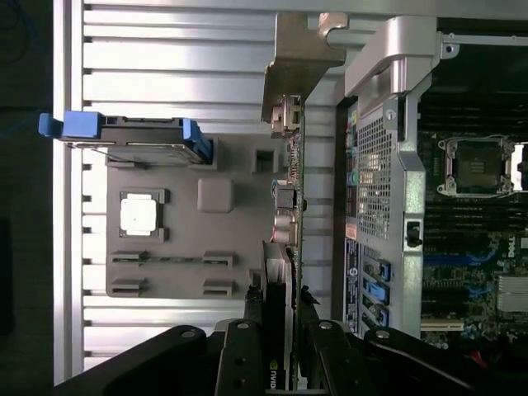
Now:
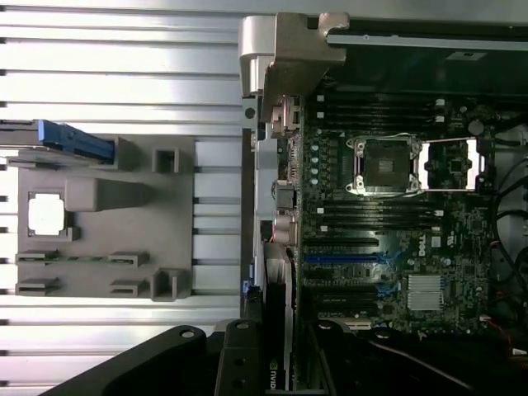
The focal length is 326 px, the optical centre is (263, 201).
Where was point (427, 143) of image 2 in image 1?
[521, 144]
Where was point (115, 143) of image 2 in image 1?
[213, 142]
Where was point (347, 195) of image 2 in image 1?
[438, 196]
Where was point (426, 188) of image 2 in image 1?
[519, 189]
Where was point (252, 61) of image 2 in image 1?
[396, 62]
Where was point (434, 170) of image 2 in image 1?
[524, 171]
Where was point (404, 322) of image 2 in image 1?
[493, 323]
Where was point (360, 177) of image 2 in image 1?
[451, 178]
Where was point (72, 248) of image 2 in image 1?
[161, 249]
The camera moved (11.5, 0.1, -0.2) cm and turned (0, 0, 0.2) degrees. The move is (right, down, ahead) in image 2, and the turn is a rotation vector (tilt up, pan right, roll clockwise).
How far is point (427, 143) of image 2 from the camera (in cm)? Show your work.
Match in image 1: (521, 144)
Lens distortion: small
With the camera's turn undone = (521, 144) rotated by (0, 0, -0.2) degrees = (521, 143)
Shift in x = 521 - 427 = 94 px
Pixels from centre = 521 - 263 = 258 px
Depth = (focal length · move right - pixels from centre · move ahead) / shift = (326 · 11.5 - 258 · (-0.2)) / 94 = (3749 - (-51.6)) / 94 = 3800.6 / 94 = 40.4 cm
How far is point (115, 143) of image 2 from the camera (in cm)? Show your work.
Match in image 1: (213, 142)
Lens distortion: small
With the camera's turn undone = (213, 142) rotated by (0, 0, -0.2) degrees = (213, 142)
Shift in x = 213 - 115 = 98 px
Pixels from centre = 213 - 263 = -50 px
Depth = (focal length · move right - pixels from centre · move ahead) / shift = (326 · 11.5 - (-50) · (-0.2)) / 98 = (3749 - 10) / 98 = 3739 / 98 = 38.2 cm
